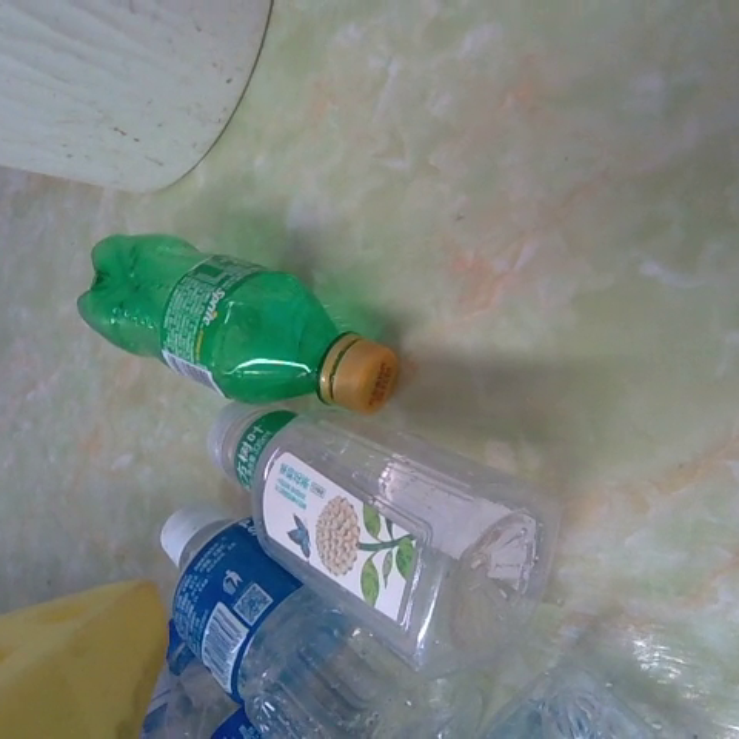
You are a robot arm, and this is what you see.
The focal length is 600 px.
1. is the green bottle @ (233, 324) thinner than 80 millimetres across
Yep.
2. Width across the yellow cap @ (359, 373), please. No need to be exact. Reply in plain English.
The real-world width of the yellow cap @ (359, 373) is close to 32 millimetres.
3. Let me know the depth of the blue label @ (233, 585). No need to be exact. Reply in plain English.
In this image, the depth of the blue label @ (233, 585) is roughly 228 millimetres.
